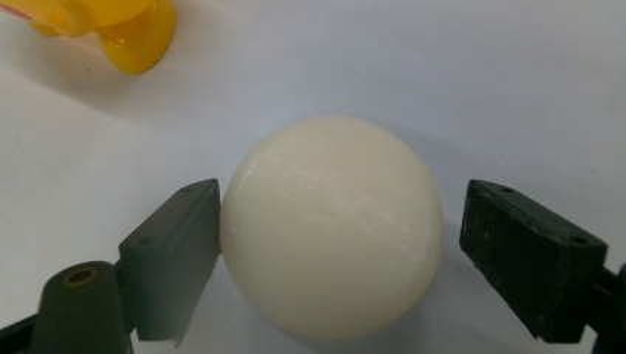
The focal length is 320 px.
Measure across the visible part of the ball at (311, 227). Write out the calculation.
Physical span: about 6.1 cm
Edge pixels: (220, 227), (442, 227)
Span in pixels = 442 - 220 = 222 px
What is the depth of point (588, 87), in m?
0.13
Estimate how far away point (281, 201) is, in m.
0.08
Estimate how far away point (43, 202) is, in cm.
14.2
